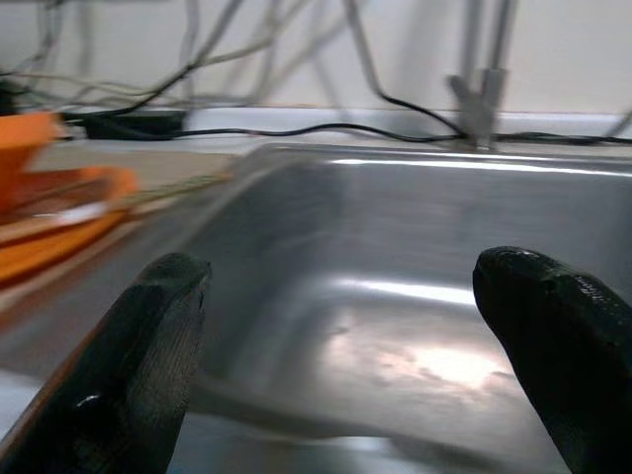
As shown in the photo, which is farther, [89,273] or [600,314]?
[89,273]

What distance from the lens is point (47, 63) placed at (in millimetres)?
592

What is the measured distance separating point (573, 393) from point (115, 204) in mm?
268

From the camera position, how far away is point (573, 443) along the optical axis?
70 mm

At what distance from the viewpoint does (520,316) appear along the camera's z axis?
3.22 inches

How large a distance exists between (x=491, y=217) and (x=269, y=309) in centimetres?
26.6

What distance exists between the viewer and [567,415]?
0.230ft

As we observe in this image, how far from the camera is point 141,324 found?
65 millimetres

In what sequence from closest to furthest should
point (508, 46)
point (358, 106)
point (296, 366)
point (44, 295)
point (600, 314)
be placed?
point (600, 314), point (44, 295), point (296, 366), point (508, 46), point (358, 106)

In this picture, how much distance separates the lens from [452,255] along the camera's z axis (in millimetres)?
464

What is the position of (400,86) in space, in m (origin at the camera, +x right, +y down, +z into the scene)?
(0.116, -0.187, 0.510)

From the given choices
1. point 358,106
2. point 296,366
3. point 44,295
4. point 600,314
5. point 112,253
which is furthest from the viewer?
point 358,106

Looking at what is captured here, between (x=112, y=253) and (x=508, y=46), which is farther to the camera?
(x=508, y=46)

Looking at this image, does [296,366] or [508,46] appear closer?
[296,366]

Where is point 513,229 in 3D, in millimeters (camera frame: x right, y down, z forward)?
(226, -1, 437)

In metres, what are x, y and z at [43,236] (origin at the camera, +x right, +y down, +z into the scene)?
(-0.158, 0.004, 0.235)

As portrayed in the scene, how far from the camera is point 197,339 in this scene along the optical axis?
0.295 feet

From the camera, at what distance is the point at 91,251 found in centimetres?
23.5

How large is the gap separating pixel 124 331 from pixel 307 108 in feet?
1.707

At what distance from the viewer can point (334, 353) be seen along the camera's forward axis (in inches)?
16.38

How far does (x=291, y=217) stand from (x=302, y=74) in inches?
8.52

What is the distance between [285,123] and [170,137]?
158 mm

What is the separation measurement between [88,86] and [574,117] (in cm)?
66.2
